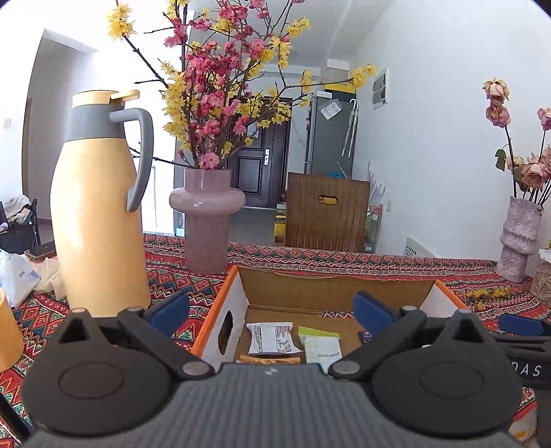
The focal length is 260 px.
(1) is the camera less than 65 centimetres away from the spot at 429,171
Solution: no
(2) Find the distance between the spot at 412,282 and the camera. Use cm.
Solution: 35.2 centimetres from the camera.
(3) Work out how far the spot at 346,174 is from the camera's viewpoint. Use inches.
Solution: It's about 117.0 inches away.
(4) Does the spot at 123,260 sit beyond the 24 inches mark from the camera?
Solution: no
